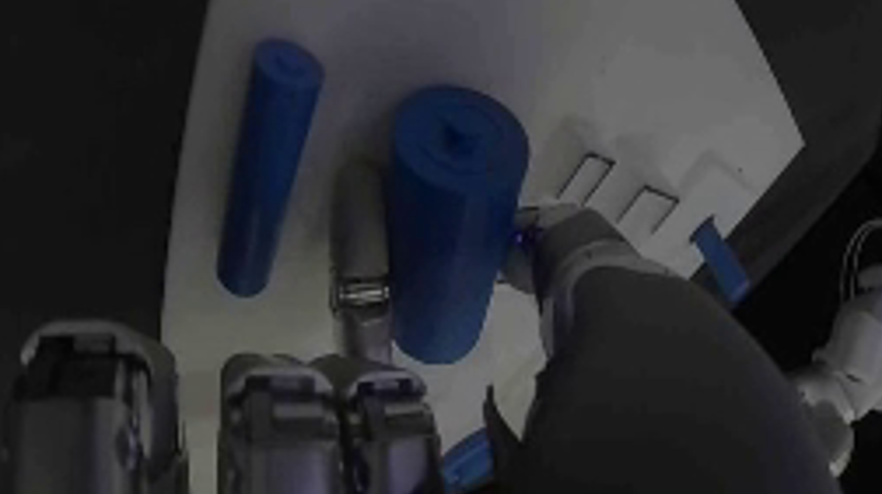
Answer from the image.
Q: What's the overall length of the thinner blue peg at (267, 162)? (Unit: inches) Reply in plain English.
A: Lengthwise, the thinner blue peg at (267, 162) comes in at around 2 inches.
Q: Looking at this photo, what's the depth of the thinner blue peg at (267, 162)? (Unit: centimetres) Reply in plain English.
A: The estimated depth of the thinner blue peg at (267, 162) from the camera is 9 centimetres.
